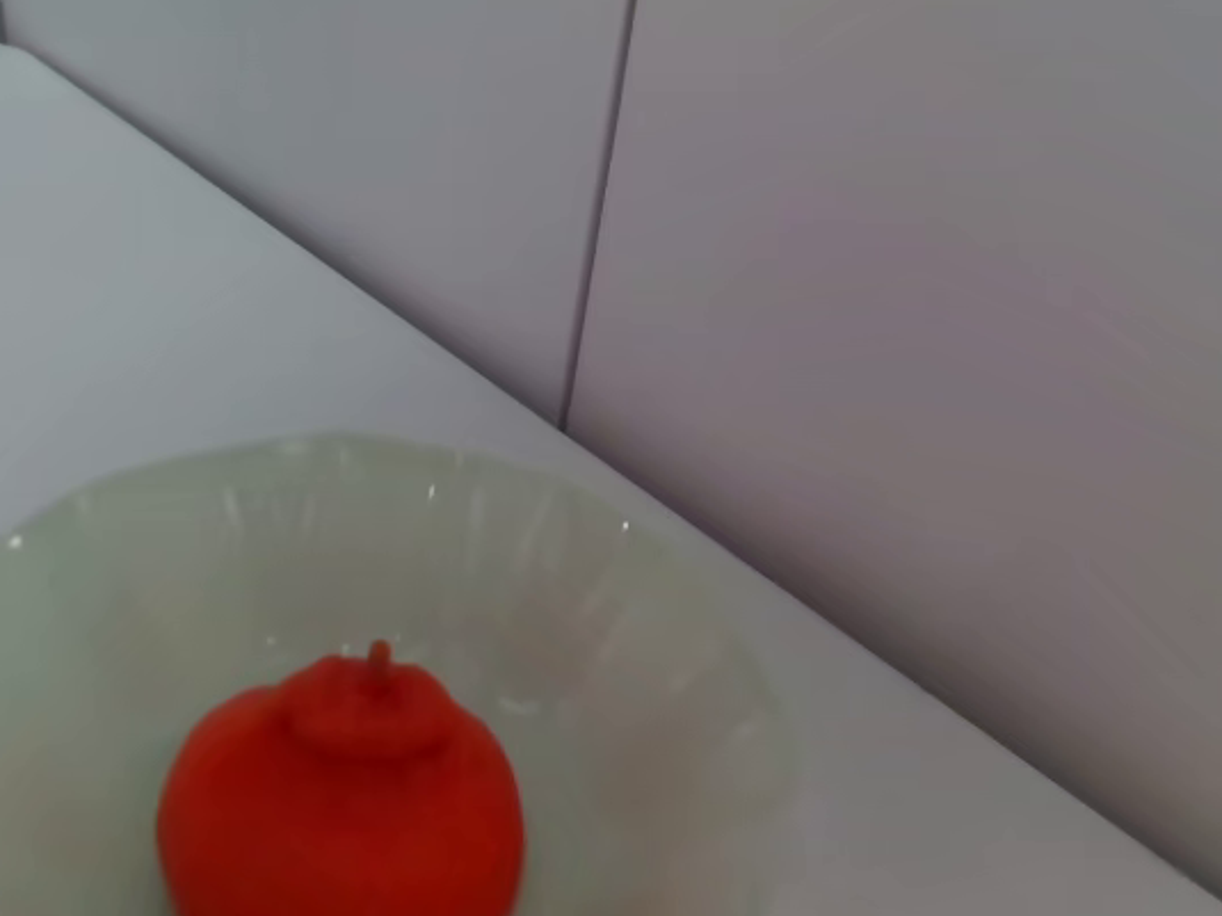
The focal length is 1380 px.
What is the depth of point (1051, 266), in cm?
38.2
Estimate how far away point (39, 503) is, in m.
0.452
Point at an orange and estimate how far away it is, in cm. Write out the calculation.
Location: (343, 825)
Opposite edges: (177, 911), (511, 767)
Size in pixels = √((511 − 177)² + (911 − 767)²) = 364 px
Actual size ≈ 8.2 cm
Distance from the camera = focal length × actual size / size in pixels = 1380 × 8.2 / 364 = 31.1 cm
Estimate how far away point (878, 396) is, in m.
0.438
